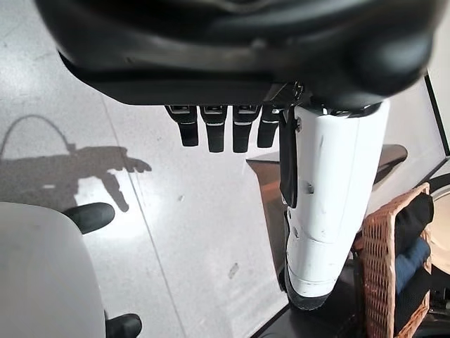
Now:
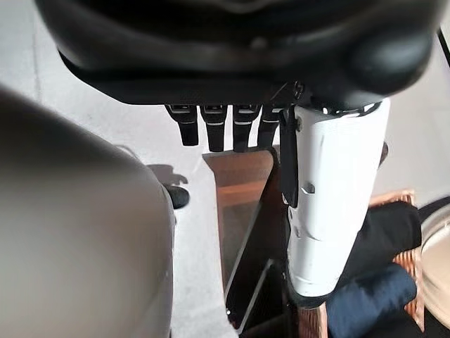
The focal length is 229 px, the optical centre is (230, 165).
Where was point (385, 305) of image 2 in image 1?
[417, 263]
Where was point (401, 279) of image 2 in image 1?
[423, 246]
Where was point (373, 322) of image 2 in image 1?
[411, 277]
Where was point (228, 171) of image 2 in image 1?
[268, 171]
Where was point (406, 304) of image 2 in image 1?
[424, 261]
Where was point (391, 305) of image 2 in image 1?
[420, 262]
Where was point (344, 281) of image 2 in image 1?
[396, 254]
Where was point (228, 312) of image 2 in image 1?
[277, 283]
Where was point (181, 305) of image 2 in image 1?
[245, 285]
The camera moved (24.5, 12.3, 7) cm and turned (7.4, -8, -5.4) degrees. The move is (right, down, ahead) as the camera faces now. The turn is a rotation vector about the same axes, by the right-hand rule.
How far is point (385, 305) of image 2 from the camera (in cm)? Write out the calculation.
Same point in image 1: (417, 263)
Lens distortion: small
With the camera's turn undone = (417, 263) rotated by (-7.4, 8, 5.4) degrees = (482, 342)
Parallax in x = 482 - 385 = 97 px
Pixels from centre = 482 - 230 = 252 px
Depth = (focal length · move right - pixels from centre · move ahead) / parallax = (229 · 24.5 - 252 · 7) / 97 = (5610.5 - 1764) / 97 = 3846.5 / 97 = 39.7 cm
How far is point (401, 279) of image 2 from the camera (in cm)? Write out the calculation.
Same point in image 1: (423, 246)
Lens distortion: small
With the camera's turn undone = (423, 246) rotated by (-7.4, 8, 5.4) degrees = (490, 321)
Parallax in x = 490 - 401 = 89 px
Pixels from centre = 490 - 230 = 260 px
Depth = (focal length · move right - pixels from centre · move ahead) / parallax = (229 · 24.5 - 260 · 7) / 89 = (5610.5 - 1820) / 89 = 3790.5 / 89 = 42.6 cm
